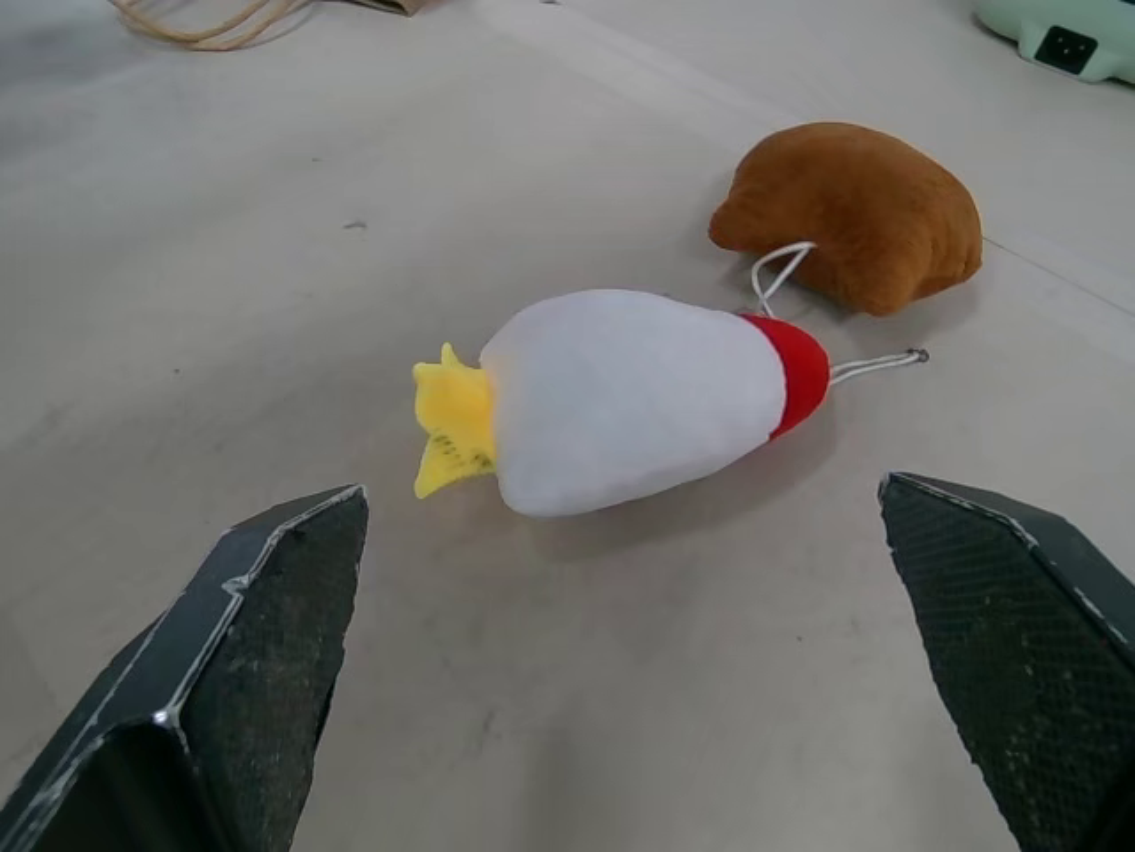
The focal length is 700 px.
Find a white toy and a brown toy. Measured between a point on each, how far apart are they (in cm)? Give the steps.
White toy: pixel (626, 400), depth ≈ 16.3 cm
Brown toy: pixel (857, 213), depth ≈ 22.7 cm
Offset across the image ≈ 10.3 cm
Depth offset = 22.7 − 16.3 = 6.4 cm
Straight-line distance = √(offset across the image² + depth offset²) = √(10.3² + 6.4²) = 12.1 cm
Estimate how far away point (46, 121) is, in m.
0.305
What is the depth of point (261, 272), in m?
0.247
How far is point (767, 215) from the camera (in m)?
0.243
